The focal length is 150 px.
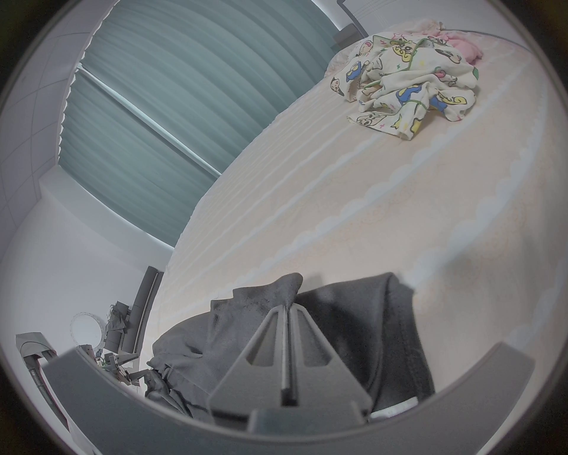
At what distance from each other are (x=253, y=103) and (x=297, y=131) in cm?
111.7

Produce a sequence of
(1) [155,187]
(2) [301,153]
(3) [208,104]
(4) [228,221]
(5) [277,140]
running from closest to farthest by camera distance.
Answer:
(2) [301,153] < (4) [228,221] < (5) [277,140] < (3) [208,104] < (1) [155,187]

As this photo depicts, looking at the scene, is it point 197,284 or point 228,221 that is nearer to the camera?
point 197,284

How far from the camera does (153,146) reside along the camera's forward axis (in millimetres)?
1174

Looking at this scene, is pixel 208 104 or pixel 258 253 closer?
pixel 258 253

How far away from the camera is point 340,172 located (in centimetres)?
17.8

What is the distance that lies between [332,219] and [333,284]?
0.067 meters

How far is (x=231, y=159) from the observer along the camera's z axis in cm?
143.0

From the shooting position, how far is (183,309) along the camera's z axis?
0.304 m

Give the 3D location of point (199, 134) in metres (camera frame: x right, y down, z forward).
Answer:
(-0.793, -0.889, 1.204)

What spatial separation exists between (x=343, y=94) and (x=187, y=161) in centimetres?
164.4

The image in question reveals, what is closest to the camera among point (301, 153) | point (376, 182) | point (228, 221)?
point (376, 182)

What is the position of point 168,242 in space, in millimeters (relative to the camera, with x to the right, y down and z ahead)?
(-1827, 236, 2081)

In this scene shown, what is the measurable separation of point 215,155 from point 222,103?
49.5 cm

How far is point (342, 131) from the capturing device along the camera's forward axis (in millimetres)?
225

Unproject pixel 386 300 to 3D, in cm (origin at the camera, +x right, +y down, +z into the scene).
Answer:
(6.2, 4.4, 7.6)

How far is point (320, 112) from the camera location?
14.09 inches

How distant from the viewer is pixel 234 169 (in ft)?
2.598

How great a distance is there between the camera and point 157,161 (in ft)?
4.235

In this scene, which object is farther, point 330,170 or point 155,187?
point 155,187

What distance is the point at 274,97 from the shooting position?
1085 millimetres

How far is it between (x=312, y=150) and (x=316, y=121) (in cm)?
15.2

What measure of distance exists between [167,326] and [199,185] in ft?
5.184
